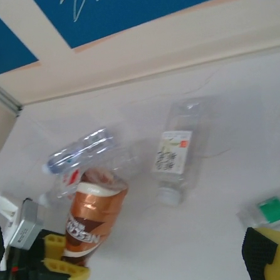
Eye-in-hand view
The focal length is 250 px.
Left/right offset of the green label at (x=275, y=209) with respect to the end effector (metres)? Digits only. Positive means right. 0.189
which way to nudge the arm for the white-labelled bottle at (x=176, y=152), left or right right
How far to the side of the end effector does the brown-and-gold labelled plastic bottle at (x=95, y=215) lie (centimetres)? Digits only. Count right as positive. -3.0
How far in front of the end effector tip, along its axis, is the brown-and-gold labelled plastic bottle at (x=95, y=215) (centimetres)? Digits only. 14.5
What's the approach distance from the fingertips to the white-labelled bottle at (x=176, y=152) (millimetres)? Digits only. 299
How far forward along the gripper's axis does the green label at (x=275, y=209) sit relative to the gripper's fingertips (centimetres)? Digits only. 16.9
